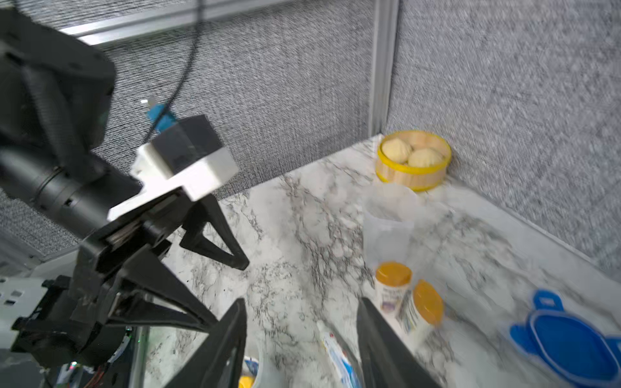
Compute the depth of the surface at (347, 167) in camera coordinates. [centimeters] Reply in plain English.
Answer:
From the viewpoint of this photo, the surface at (347, 167) is 62.3 centimeters away.
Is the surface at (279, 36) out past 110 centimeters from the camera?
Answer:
no
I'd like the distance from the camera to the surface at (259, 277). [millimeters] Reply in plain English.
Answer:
From where the picture was taken, the surface at (259, 277) is about 423 millimeters away.
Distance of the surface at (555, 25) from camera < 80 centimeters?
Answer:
yes
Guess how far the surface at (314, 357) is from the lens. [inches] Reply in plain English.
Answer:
The camera sees the surface at (314, 357) at a depth of 12.5 inches.
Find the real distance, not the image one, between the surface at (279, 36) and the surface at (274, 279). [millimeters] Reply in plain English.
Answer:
A straight line from the surface at (279, 36) to the surface at (274, 279) would be 510 millimeters long.
